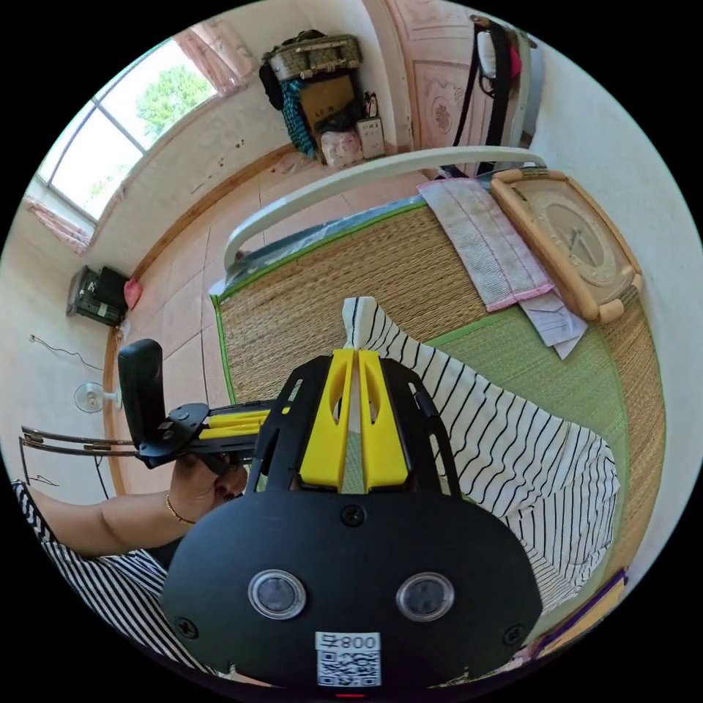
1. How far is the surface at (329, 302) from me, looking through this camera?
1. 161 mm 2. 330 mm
2
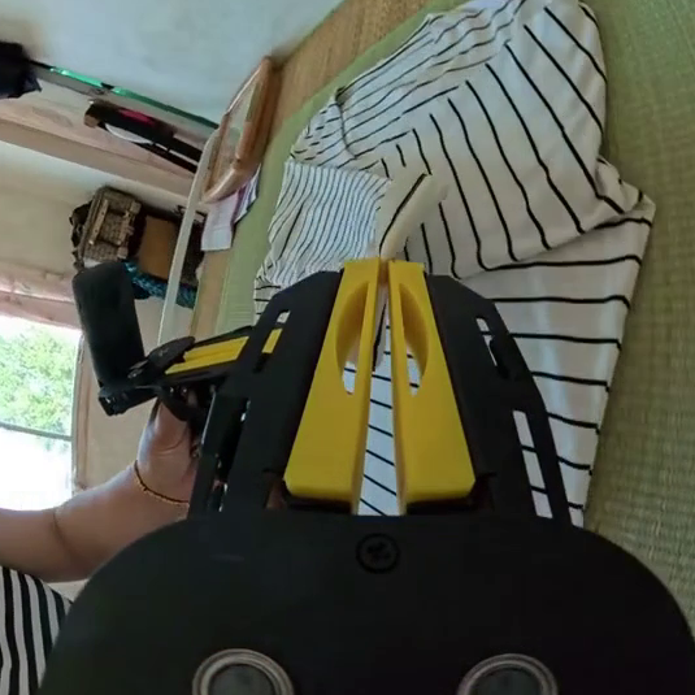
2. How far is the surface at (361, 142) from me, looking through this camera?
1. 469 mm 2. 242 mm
1
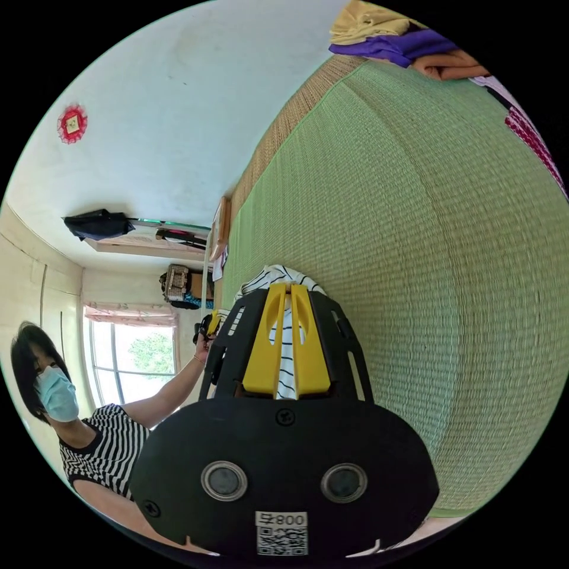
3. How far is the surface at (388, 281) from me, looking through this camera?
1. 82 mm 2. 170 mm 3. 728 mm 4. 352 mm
2
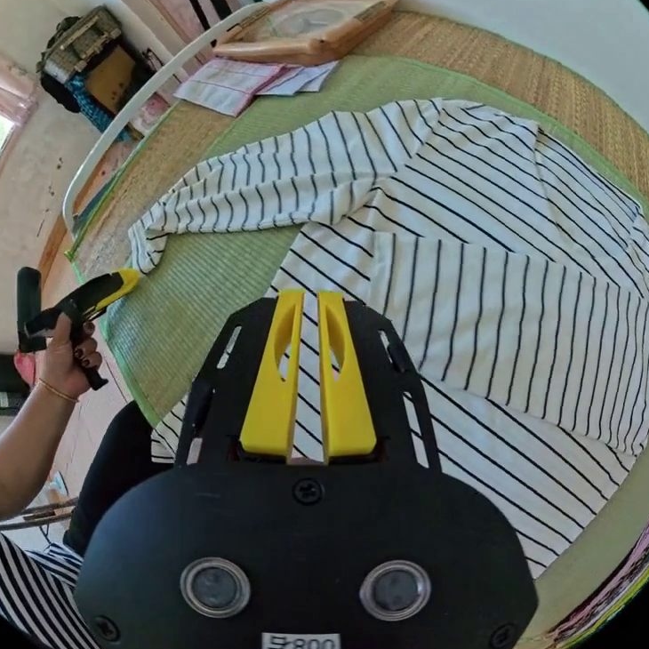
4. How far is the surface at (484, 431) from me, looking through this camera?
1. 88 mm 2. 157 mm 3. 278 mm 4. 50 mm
3
